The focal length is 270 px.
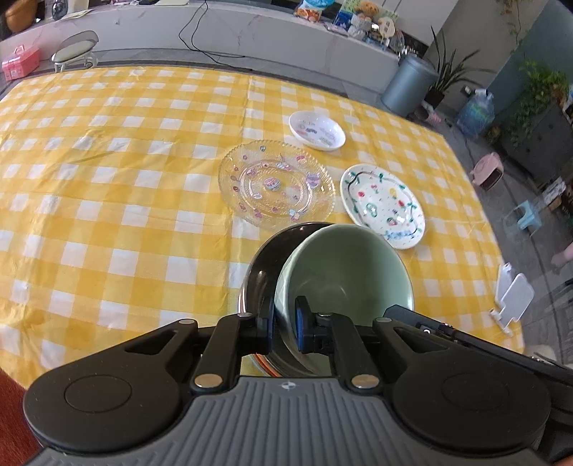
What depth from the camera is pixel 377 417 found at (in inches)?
1.81

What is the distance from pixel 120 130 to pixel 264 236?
267mm

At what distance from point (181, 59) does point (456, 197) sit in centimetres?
149.7

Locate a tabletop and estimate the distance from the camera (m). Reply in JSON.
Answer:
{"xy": [107, 172], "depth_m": 0.272}

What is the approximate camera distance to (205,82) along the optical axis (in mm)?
418

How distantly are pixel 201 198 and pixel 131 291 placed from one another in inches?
5.16

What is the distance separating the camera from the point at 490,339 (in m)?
0.314

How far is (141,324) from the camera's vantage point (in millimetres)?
208

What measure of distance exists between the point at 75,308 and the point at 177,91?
0.376m

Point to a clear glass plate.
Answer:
[277, 183]

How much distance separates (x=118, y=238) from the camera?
9.42 inches

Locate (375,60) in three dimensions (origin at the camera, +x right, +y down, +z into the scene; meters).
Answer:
(0.561, -1.139, 1.359)

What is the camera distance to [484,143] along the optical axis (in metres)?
1.942

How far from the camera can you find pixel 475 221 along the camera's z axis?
45.2 cm

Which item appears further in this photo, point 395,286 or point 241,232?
point 241,232

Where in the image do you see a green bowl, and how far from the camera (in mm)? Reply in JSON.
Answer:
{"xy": [346, 267], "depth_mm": 182}

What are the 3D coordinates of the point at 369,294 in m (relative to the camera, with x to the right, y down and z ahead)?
(0.059, 0.039, 0.184)

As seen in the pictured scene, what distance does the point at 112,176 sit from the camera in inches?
10.70

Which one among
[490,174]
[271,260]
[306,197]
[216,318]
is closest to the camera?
[271,260]

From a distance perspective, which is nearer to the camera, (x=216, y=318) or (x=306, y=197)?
(x=216, y=318)

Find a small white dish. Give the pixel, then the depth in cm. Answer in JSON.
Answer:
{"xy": [317, 129], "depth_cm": 42.1}
